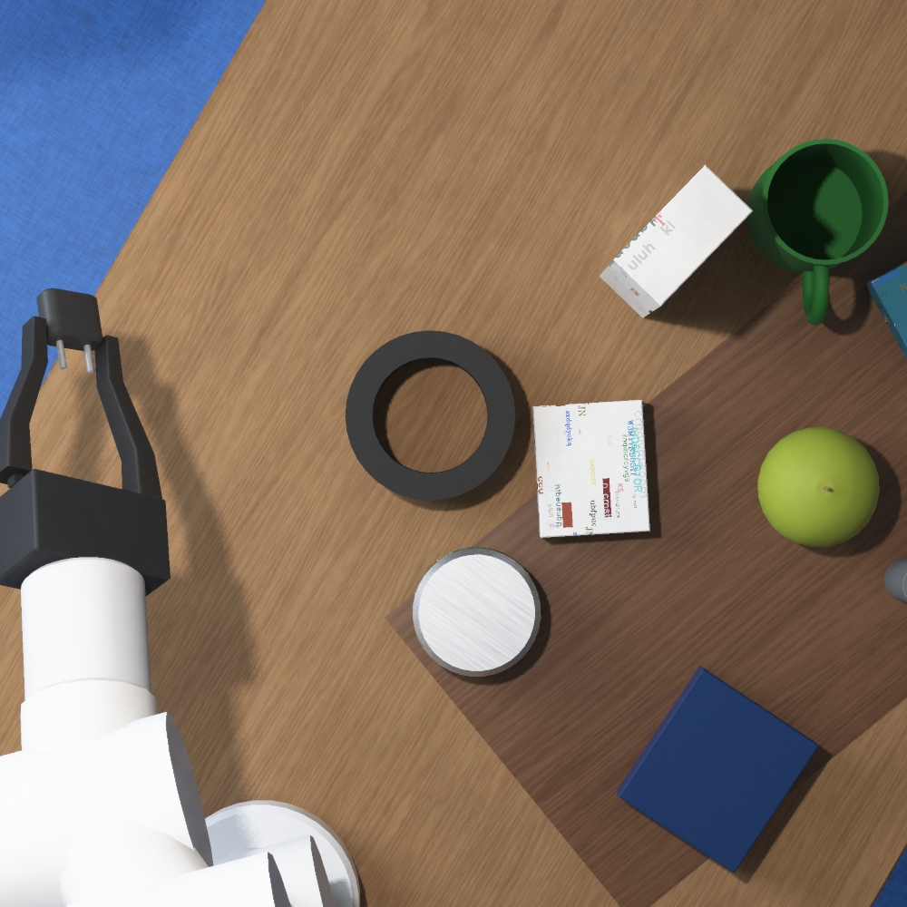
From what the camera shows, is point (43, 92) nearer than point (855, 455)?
No

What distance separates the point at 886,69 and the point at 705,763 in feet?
1.57

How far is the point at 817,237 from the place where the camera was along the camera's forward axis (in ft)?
6.77

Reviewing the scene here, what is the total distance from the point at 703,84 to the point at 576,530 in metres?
0.31

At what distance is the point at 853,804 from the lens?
2.07 m

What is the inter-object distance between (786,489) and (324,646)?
32.8 centimetres

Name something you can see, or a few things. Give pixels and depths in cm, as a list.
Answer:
- can (476,611): 203.2 cm
- box (716,769): 203.6 cm

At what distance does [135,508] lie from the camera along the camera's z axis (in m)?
1.76

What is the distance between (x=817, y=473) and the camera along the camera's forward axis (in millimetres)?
1995

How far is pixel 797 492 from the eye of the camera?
2.00m

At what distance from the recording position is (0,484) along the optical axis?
2067 mm

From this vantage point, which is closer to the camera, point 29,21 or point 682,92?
point 682,92

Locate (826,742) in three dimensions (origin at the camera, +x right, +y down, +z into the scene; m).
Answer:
(0.251, 0.194, 2.068)

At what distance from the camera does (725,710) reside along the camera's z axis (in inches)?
80.15

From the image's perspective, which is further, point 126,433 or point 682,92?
point 682,92

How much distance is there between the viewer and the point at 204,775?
2068 mm

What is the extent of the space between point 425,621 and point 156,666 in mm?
187

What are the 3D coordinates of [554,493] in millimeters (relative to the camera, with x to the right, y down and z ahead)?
(67, 27, 2036)
